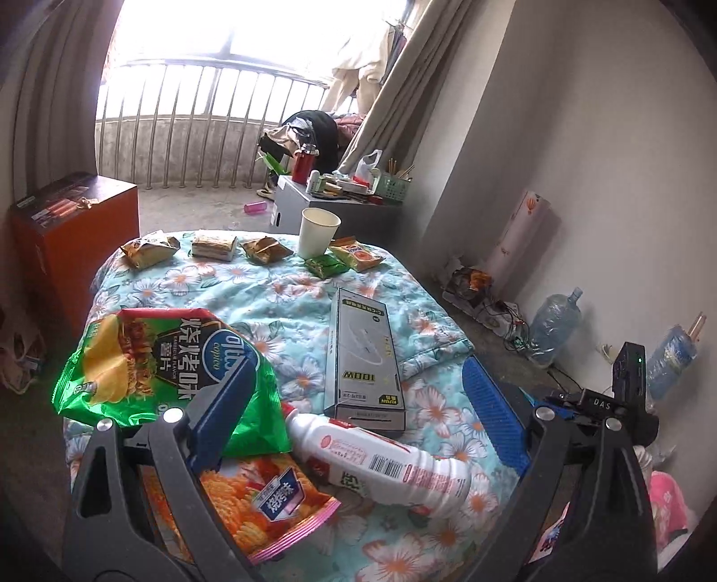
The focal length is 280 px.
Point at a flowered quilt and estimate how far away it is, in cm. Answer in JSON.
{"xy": [287, 304], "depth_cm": 39.2}
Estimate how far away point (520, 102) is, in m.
1.214
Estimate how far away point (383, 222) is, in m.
1.406
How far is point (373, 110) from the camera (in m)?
1.241
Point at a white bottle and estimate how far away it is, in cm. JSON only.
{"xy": [381, 461], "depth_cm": 19.7}
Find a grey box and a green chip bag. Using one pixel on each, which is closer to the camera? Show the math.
Grey box: at (363, 358), depth ≈ 32.4 cm
Green chip bag: at (157, 358), depth ≈ 20.2 cm
Compare the depths: 20.2 < 32.4
Closer: green chip bag
